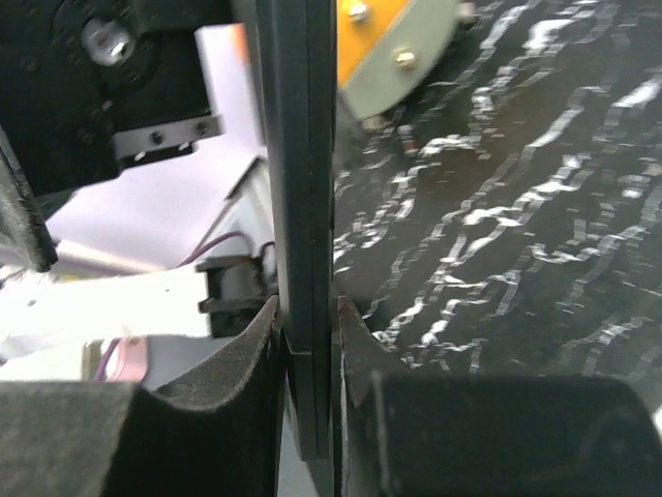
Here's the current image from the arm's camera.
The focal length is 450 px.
Give me the range from the camera to the spot at (396, 446).
A) 0.8 in
B) 0.6 in
C) 1.3 in
=> C
From where this photo was taken, how far away is the spot at (506, 30)?
A) 18.6 in
B) 35.7 in
=> A
How far is the spot at (22, 95) from me, looking through this camera?
A) 2.4 in
B) 3.8 in
C) 6.0 in
=> C
Please determine how far apart the spot at (371, 263) and the spot at (373, 30) are.
A) 6.7 in
B) 9.6 in
C) 20.0 in
D) 13.9 in
=> B
How far is the spot at (373, 30) from where the picture was taken?
A) 17.8 in
B) 9.4 in
=> A
how far away is the spot at (22, 95) from the spot at (311, 402)
A) 5.6 in
B) 12.2 in
=> A
In three-dimensional space, how far apart are the spot at (494, 90) and the spot at (506, 30)?
A) 4.5 in
B) 7.2 in
C) 2.8 in
=> C
